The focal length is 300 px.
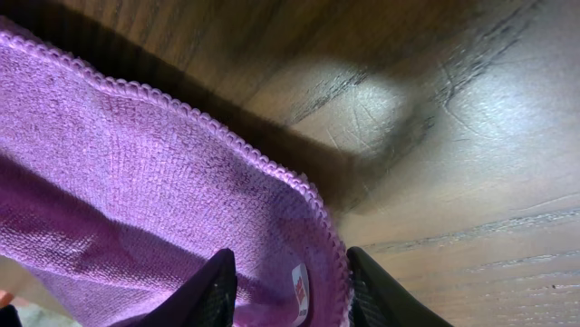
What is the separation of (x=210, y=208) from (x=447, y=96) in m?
0.09

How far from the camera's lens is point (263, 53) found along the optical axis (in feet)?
0.22

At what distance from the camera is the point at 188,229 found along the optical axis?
135mm

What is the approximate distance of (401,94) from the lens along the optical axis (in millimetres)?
66

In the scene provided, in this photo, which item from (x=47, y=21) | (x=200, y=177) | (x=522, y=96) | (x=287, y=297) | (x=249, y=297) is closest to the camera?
(x=522, y=96)

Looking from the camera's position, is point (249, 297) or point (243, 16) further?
point (249, 297)

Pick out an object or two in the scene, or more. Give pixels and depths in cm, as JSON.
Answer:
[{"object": "white tag", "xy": [299, 292], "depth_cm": 11.1}]

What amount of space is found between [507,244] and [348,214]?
0.05 meters

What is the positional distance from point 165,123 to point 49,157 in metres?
0.07

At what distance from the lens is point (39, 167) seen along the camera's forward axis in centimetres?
13.0

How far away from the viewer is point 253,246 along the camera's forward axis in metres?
0.13

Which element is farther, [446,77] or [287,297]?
[287,297]

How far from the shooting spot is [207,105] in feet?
0.28

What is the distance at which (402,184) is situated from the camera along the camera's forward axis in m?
0.09

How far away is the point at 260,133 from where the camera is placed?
0.09 m

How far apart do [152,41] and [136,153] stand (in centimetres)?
4.4

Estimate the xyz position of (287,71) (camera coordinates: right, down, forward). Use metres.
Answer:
(0.000, -0.022, 0.070)

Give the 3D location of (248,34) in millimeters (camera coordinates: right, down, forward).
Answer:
(-9, -29, 66)
